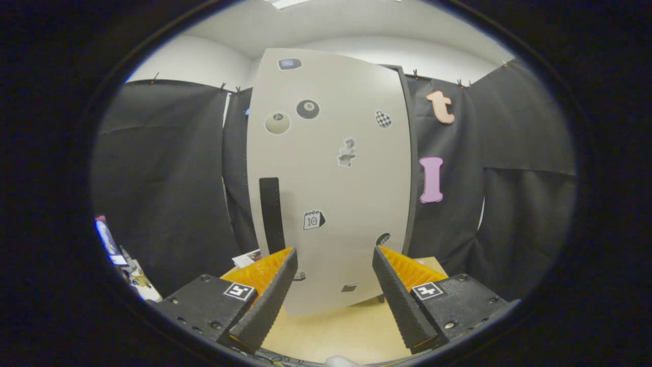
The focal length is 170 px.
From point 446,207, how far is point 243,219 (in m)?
1.31

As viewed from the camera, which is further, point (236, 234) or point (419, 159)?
point (236, 234)

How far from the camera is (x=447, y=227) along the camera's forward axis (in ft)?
2.70

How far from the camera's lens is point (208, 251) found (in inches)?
32.68

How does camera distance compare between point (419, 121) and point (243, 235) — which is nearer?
point (419, 121)

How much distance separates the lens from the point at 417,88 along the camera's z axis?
2.425ft

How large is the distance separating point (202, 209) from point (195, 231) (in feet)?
0.58

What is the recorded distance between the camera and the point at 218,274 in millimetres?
850

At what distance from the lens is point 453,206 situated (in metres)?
0.80

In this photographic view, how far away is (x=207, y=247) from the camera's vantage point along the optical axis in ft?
2.73

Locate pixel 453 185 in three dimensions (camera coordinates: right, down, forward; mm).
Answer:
(711, -30, 783)

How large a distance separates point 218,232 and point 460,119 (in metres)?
1.79

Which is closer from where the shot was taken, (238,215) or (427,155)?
(427,155)

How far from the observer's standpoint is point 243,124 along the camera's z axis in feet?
3.13

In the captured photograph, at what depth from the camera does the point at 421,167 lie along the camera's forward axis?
811 millimetres

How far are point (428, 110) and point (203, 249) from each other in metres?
1.73

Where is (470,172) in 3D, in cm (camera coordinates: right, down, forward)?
(84.1, -12.6, 73.8)

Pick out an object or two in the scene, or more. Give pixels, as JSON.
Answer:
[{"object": "shoe cabinet door", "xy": [330, 168]}, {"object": "dark handle strip", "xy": [270, 214]}, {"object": "black cloth wall", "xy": [163, 179]}, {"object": "wooden table", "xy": [330, 332]}]
